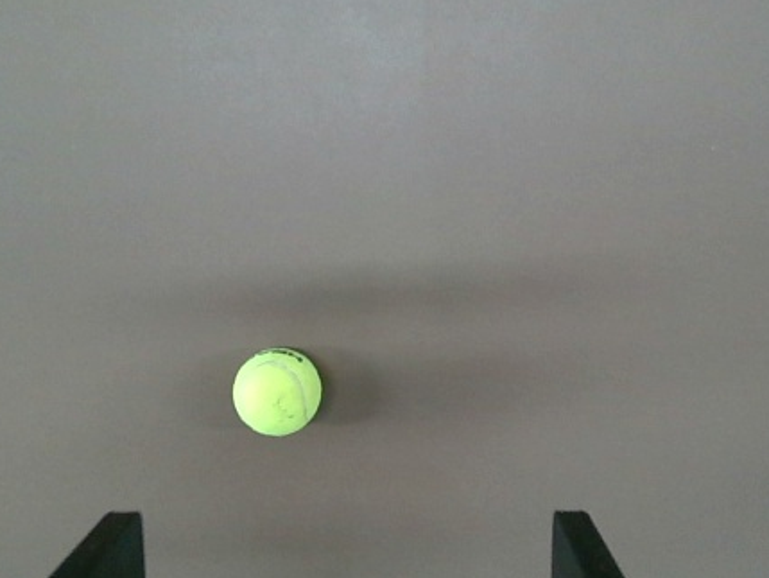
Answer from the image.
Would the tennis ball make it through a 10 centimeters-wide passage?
yes
